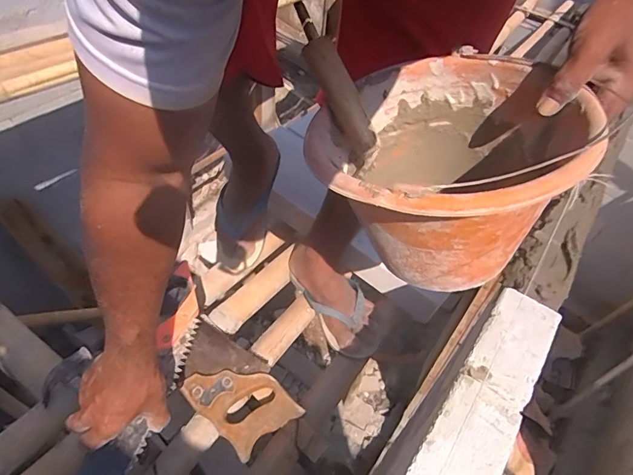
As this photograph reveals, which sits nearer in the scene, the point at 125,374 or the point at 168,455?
the point at 125,374

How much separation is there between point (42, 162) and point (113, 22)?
227.2 centimetres

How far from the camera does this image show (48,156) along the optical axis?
214.6 centimetres

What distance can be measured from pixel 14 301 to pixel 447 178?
7.346 feet

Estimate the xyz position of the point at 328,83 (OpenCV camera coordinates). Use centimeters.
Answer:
(1.2, -15.6, 43.1)

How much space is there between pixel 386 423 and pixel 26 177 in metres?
2.412

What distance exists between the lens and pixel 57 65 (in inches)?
55.30

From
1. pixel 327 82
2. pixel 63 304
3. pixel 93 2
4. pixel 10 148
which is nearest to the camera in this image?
pixel 93 2

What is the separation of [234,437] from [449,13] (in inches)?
25.47

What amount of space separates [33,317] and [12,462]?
125.5 cm

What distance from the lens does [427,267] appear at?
429mm

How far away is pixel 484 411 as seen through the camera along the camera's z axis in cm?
43.9

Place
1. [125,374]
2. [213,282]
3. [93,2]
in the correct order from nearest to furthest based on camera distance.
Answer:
[93,2]
[125,374]
[213,282]

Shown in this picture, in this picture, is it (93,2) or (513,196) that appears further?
(513,196)

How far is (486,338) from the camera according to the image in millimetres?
495

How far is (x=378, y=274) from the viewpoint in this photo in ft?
2.810

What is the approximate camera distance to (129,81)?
0.878 feet

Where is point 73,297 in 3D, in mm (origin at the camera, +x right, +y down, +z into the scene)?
(-1318, 327, 2301)

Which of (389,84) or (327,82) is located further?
(389,84)

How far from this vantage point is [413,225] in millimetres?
376

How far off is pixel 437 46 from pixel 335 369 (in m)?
0.538

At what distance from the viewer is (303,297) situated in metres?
0.847

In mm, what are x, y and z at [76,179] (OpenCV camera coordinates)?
(-1300, -316, 2292)
